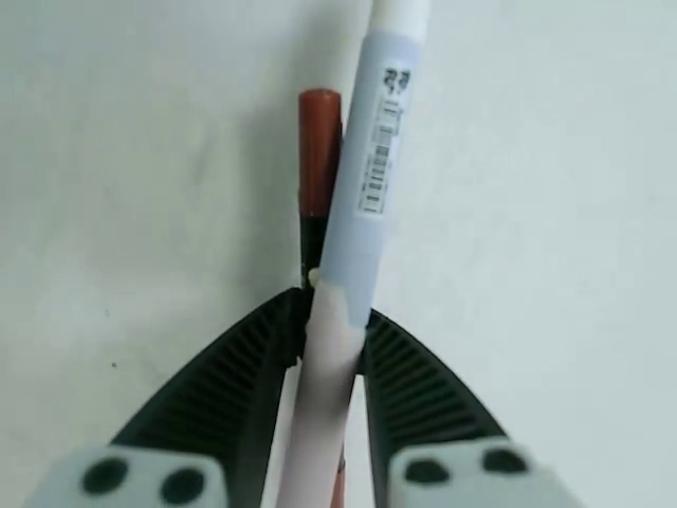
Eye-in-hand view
What distance is the red pencil seen at (319, 139) from the camera at?
Answer: About 0.110m.
Who's closer to the camera, the white pen seen at (365, 159) or the spot at (198, 323)?
Answer: The white pen seen at (365, 159).
How far away from the viewer does the spot at (212, 362) sit?
Answer: About 0.101m.
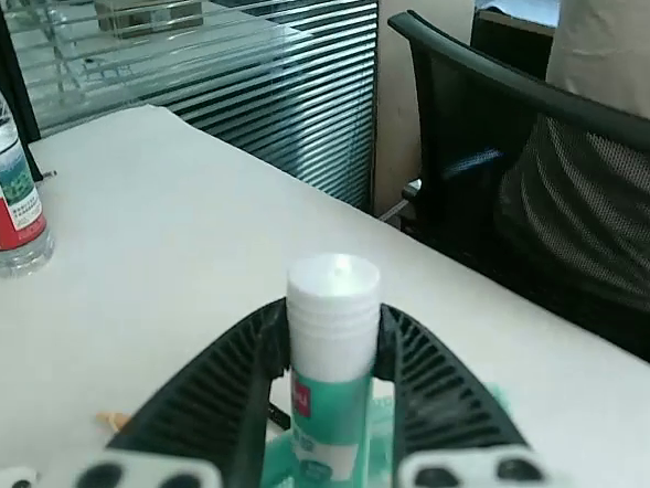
What distance is the white-capped green glue stick seen at (331, 361) from the camera at?
Answer: About 0.126m.
Who's closer to the camera, the spot at (118, 103) or the spot at (253, 117)?
Answer: The spot at (118, 103).
How far away from the viewer does the spot at (100, 309) sit?
Answer: About 0.436m.
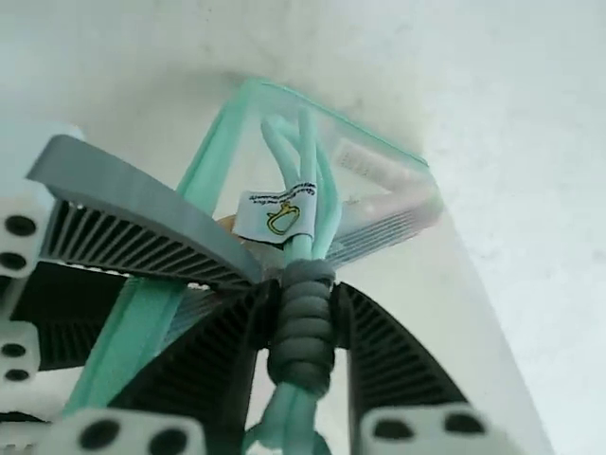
What distance is the white tag seen at (274, 212) from the camera at?
Answer: About 0.155m.
Who's closer to the camera, the spot at (258, 238) or the spot at (95, 34)?
Answer: The spot at (258, 238).
How far away from the viewer does the spot at (80, 89) sit?
Answer: About 0.237m.
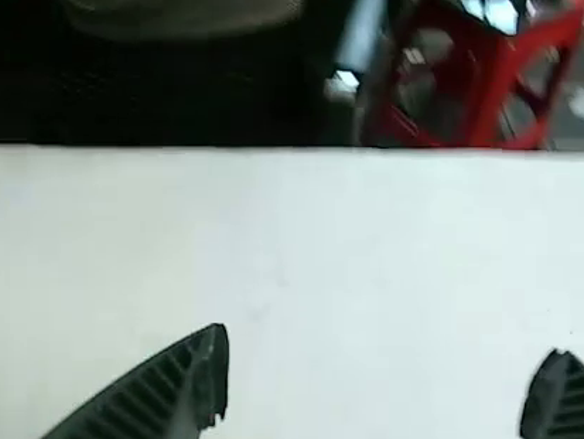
What distance is the red stool seen at (494, 46) from the camera at?
Answer: About 1.265m.
Who's closer to the camera, the spot at (460, 184) or the spot at (7, 286)?
Answer: The spot at (7, 286).
How far away from the viewer does the spot at (478, 160) sit?
Answer: About 0.508m.
